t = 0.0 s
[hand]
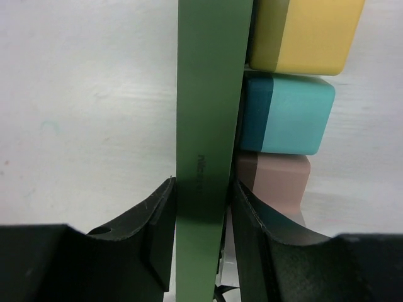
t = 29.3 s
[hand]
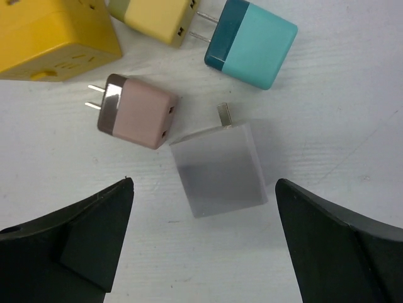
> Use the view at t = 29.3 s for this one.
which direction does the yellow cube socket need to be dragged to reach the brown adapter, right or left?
Right.
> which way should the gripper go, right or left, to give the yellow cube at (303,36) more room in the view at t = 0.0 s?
Left.
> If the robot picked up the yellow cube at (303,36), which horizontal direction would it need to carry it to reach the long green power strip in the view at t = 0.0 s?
Left.
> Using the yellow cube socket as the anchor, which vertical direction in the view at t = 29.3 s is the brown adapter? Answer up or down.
Down.
